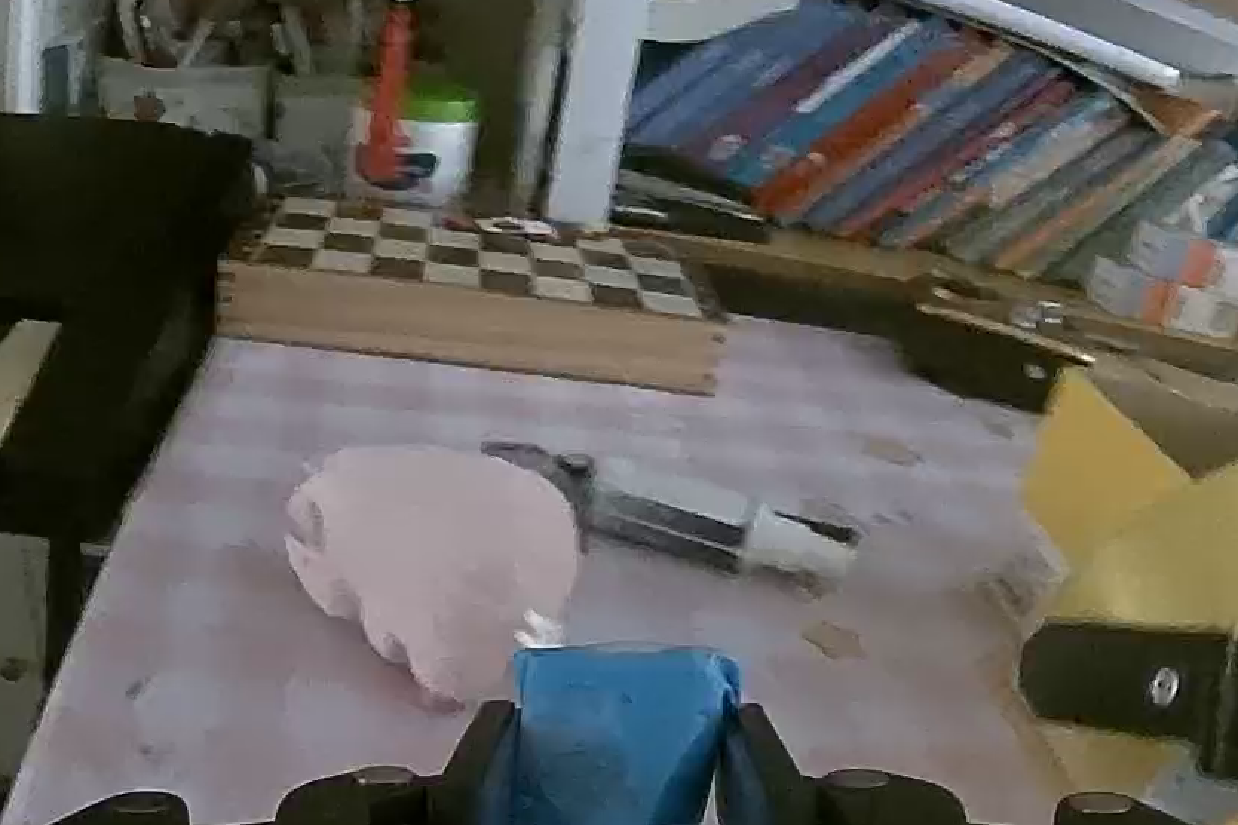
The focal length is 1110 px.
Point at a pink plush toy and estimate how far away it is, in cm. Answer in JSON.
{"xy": [443, 557], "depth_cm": 35.4}
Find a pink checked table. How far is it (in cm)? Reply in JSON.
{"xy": [241, 607], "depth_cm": 39.4}
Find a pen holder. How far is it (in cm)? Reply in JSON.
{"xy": [183, 88], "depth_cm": 76.2}
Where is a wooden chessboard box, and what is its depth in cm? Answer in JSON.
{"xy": [477, 291], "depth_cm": 58.8}
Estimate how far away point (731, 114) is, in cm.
78.3
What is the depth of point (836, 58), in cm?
77.1
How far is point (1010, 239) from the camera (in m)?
0.858
